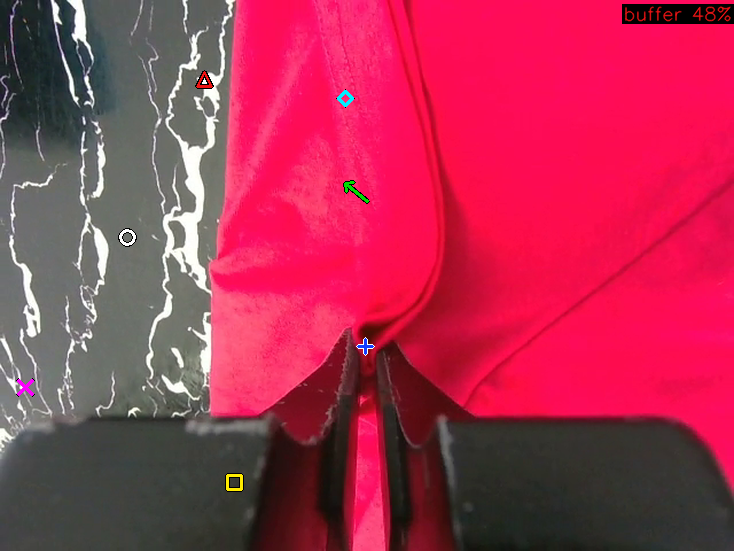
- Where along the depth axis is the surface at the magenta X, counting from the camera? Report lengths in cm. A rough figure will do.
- ~30 centimetres
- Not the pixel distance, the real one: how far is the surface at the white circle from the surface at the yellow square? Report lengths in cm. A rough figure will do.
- ~20 centimetres
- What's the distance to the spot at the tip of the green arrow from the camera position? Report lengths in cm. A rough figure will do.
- ~15 centimetres
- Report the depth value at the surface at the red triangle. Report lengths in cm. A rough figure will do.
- ~16 centimetres
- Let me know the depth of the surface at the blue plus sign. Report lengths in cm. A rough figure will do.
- ~14 centimetres
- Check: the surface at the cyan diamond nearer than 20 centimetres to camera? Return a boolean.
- true
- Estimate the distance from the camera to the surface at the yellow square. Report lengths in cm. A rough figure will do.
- ~4 centimetres
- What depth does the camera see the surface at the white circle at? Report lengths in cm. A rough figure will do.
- ~21 centimetres
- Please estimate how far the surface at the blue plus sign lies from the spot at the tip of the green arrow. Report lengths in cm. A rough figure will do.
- ~5 centimetres
